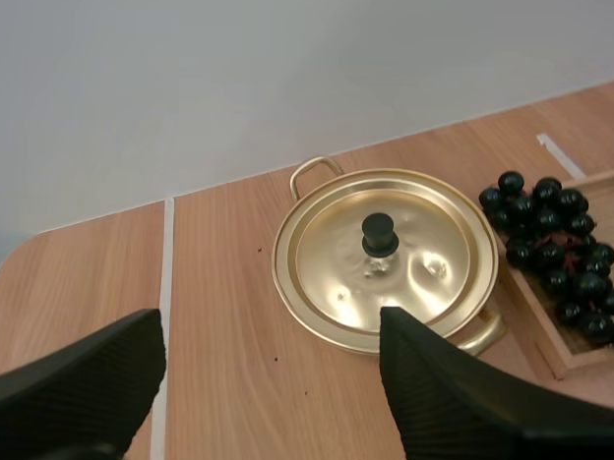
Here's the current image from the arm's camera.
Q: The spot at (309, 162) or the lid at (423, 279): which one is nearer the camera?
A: lid at (423, 279)
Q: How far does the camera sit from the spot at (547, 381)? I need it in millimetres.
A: 282
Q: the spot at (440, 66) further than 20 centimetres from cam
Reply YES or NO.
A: YES
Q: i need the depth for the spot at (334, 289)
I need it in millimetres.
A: 282
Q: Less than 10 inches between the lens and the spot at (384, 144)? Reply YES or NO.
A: NO
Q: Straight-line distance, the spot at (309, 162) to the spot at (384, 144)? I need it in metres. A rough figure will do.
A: 0.17
